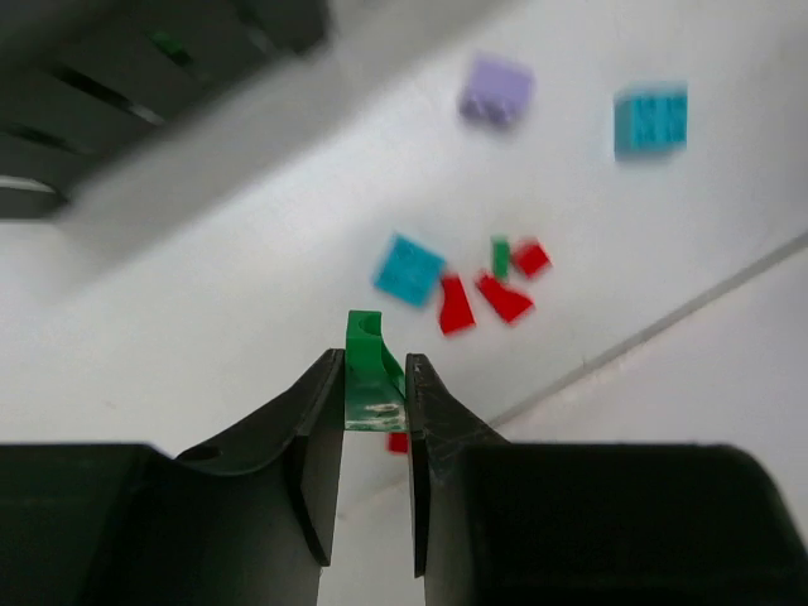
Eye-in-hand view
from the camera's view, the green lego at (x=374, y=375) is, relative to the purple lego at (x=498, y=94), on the left.
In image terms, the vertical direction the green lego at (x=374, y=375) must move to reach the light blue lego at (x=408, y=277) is up.
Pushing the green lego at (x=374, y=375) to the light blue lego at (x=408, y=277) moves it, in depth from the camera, farther
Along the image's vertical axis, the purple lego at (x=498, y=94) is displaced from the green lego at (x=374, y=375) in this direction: up.
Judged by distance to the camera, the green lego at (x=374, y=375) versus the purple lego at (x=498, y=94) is closer.
